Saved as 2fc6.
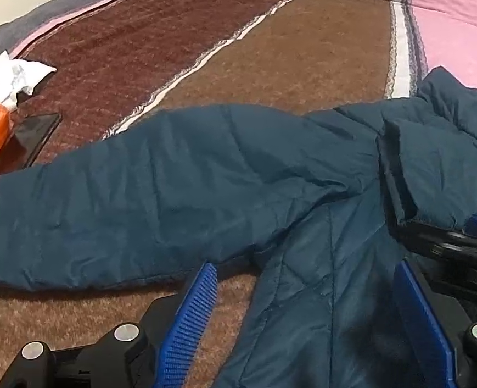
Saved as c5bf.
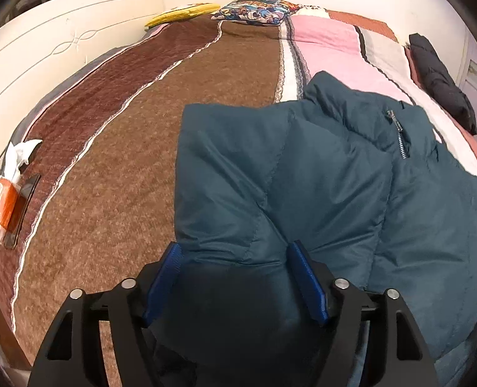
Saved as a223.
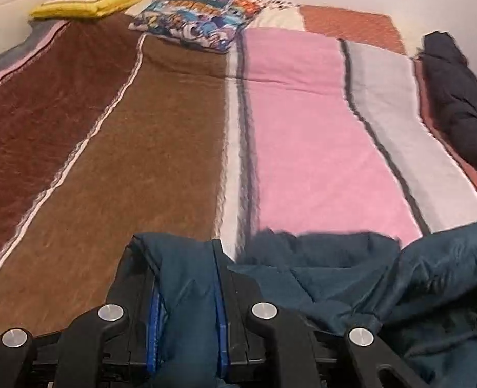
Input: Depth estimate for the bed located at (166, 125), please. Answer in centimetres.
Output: about 68.2 centimetres
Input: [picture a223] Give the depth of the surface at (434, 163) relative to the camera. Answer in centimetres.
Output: about 79.5 centimetres
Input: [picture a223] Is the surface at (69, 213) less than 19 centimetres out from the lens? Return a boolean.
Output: false
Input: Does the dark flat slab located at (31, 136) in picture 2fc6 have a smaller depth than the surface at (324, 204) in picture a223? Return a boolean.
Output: true
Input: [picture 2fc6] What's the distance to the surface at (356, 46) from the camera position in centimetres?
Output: about 55.7 centimetres
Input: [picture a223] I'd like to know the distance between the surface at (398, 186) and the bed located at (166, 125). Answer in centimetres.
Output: about 54.4 centimetres
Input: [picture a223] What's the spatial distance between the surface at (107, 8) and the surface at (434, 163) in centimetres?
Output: about 120.8 centimetres
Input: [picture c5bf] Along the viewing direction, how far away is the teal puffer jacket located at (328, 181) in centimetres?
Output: about 12.4 centimetres
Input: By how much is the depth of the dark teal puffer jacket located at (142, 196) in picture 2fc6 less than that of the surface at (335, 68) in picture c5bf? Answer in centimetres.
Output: 13.6 centimetres
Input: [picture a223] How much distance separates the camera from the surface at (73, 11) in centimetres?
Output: about 89.8 centimetres
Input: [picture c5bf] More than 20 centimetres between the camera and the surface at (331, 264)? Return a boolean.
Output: false
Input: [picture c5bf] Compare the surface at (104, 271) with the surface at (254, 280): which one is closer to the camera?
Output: the surface at (254, 280)
